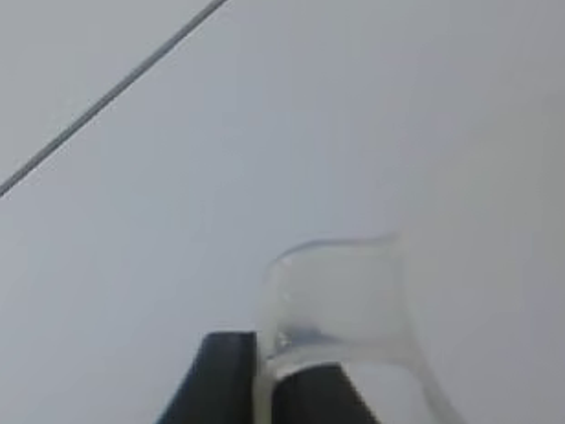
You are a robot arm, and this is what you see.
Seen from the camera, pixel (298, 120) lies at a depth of 49.8 centimeters.
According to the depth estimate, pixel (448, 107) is 48.6 centimeters from the camera.
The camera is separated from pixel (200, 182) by 50.5 centimeters.
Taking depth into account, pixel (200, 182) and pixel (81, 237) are 7.2 centimeters apart.
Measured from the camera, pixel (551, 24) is 48.2 centimeters away.
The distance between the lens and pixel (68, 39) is 51.8 centimeters.
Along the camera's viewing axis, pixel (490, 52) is 48.5 centimeters out.
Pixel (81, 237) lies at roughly 51.5 centimeters from the camera.
